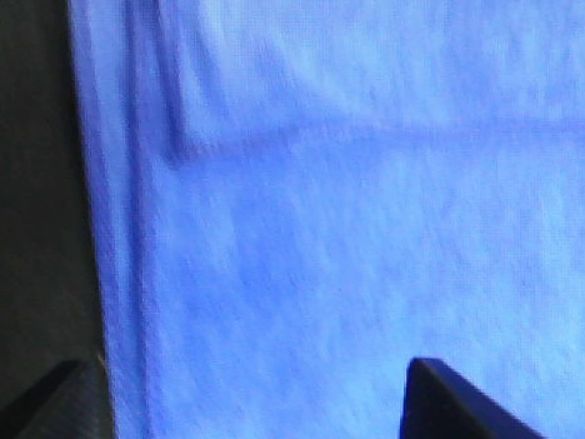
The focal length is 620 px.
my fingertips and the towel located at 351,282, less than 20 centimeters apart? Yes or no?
Yes.
